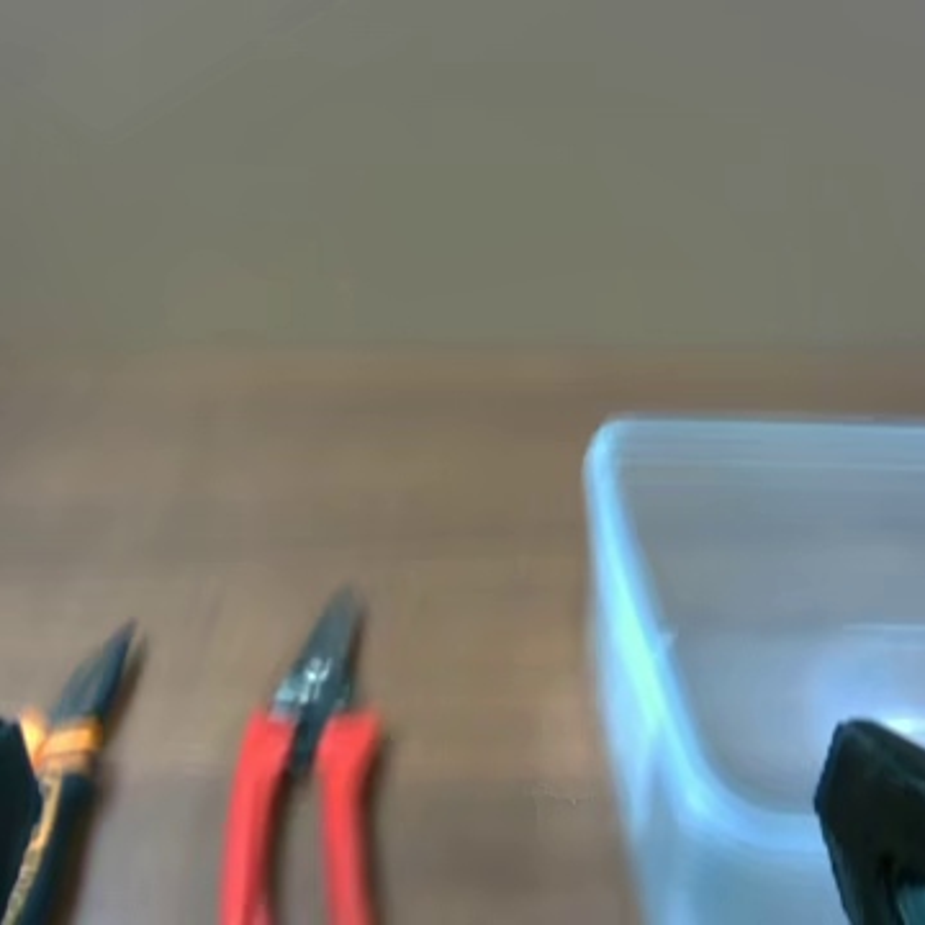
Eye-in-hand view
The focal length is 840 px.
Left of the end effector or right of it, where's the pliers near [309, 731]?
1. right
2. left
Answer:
2
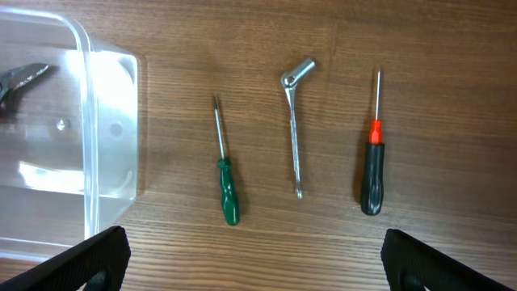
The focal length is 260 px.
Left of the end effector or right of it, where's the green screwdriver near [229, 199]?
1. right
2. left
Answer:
2
